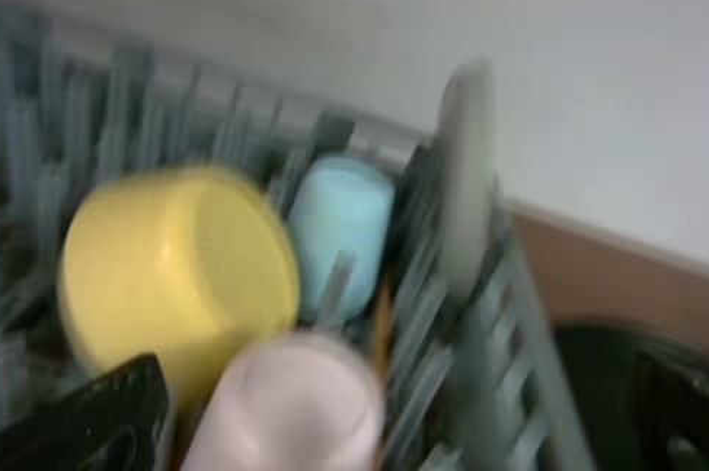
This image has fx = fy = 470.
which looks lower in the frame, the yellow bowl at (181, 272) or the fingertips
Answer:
In the frame, the fingertips appear lower than the yellow bowl at (181, 272).
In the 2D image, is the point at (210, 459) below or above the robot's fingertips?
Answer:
In the 2D image, the point at (210, 459) is below the robot's fingertips.
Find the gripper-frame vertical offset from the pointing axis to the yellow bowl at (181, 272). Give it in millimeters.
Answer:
Move 33 mm down.
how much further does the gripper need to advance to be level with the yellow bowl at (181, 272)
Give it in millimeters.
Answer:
It's 87 mm.
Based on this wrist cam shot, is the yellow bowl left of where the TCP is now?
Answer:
yes
